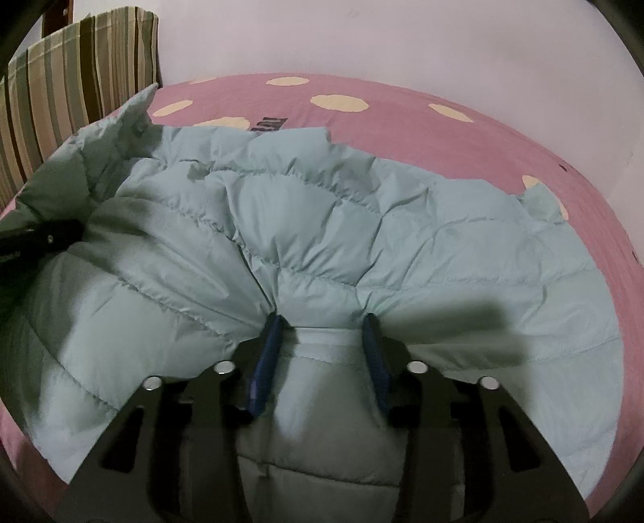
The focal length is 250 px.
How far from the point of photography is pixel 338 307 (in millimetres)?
118

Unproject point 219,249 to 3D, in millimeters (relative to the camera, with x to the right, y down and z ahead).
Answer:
(-53, -7, 123)

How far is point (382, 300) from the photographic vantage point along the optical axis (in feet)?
0.391

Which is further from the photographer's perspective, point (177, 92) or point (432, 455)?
point (177, 92)

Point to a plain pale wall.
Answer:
(403, 40)

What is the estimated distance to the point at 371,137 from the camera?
1.012 feet

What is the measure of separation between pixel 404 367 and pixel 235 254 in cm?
9.6

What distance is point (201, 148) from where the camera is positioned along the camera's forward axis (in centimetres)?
17.1

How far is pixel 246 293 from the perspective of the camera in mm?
118

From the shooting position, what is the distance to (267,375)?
7.8cm

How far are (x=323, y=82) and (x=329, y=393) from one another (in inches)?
24.37

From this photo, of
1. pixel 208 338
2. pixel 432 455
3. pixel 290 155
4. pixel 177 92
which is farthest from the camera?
pixel 177 92

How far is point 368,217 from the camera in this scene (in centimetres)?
14.3

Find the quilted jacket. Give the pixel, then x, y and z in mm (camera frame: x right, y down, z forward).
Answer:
[322, 225], at (0, -20, 136)

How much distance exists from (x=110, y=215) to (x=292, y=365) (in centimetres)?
15.6

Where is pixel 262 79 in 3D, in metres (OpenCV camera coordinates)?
(-0.158, -0.481, 0.517)

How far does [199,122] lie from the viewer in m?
0.350

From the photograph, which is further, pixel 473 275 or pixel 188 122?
pixel 188 122

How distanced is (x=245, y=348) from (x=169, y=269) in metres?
0.065
